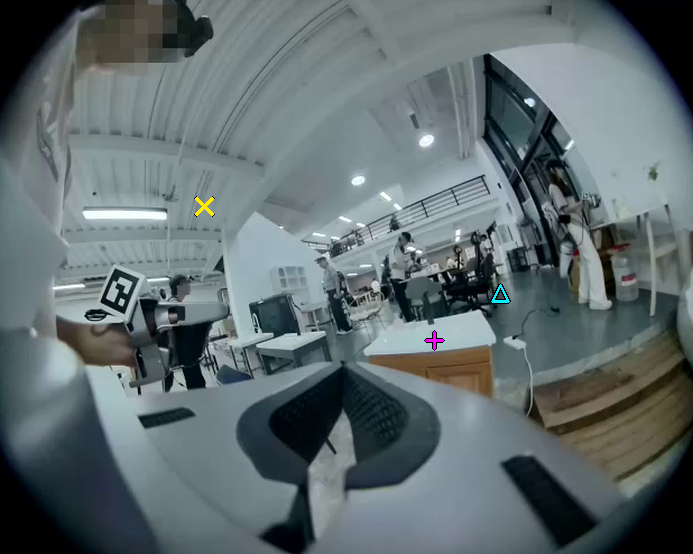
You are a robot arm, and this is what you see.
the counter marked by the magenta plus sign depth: 2.4 feet
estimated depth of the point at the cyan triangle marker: 8.4 feet
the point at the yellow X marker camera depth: 6.6 feet
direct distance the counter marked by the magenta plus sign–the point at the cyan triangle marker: 10.3 feet
